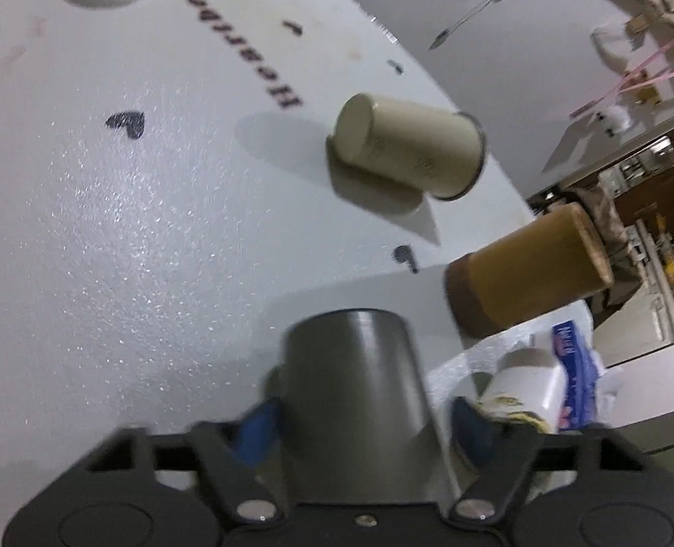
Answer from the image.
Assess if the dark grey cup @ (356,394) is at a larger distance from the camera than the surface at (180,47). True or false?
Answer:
false
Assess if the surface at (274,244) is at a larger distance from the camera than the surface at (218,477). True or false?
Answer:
true
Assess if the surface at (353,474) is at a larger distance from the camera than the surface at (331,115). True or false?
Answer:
false
